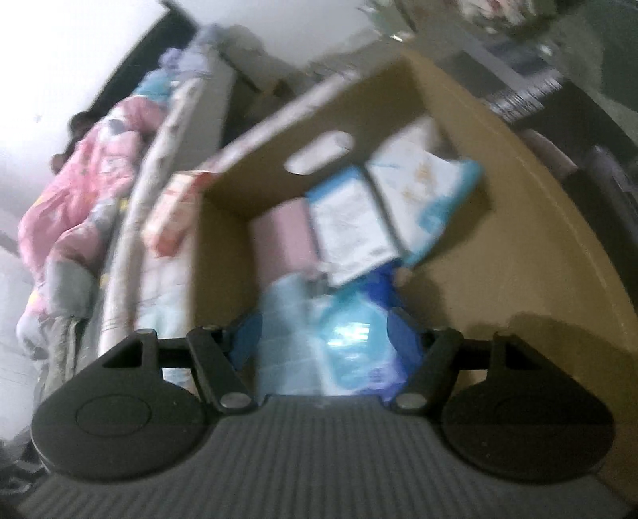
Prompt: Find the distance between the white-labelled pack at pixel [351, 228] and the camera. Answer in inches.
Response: It's roughly 11.4 in from the lens.

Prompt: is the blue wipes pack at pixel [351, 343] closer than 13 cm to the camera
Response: no

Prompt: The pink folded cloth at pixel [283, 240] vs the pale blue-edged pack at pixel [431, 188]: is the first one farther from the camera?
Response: yes

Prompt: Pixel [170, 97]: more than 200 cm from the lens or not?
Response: no

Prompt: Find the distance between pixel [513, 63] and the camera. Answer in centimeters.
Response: Somewhere near 33.9 cm.

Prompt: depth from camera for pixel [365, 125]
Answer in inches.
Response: Somewhere near 11.1 in.

